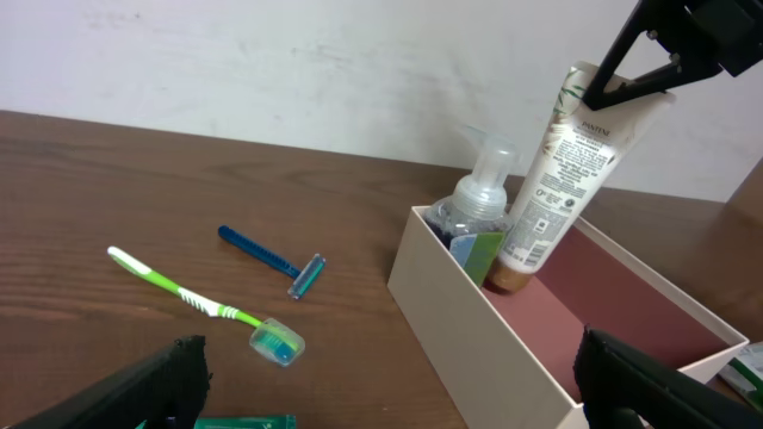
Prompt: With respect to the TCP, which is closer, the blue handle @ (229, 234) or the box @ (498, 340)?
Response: the box

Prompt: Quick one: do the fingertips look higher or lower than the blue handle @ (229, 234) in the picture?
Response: lower

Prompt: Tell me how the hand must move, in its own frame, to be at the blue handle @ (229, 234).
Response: left: 15.3 cm, down: 11.2 cm, forward: 26.3 cm

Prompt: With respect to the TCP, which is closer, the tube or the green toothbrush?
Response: the green toothbrush

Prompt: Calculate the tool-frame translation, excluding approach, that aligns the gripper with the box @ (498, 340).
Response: right: 6.9 cm, down: 9.7 cm

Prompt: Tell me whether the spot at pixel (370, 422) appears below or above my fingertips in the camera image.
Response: below

